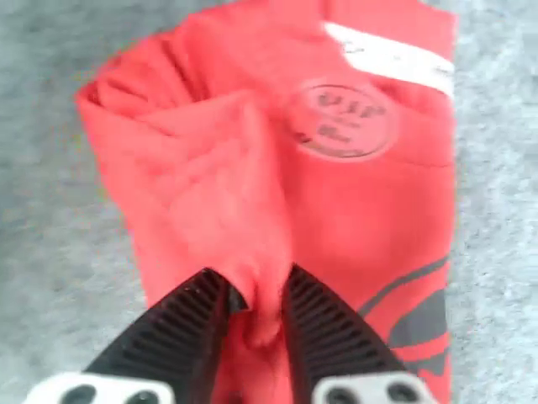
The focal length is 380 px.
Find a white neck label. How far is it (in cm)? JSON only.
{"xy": [387, 55], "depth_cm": 13.3}
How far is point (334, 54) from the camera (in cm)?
13.2
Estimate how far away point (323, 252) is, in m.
0.145
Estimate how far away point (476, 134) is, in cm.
15.3
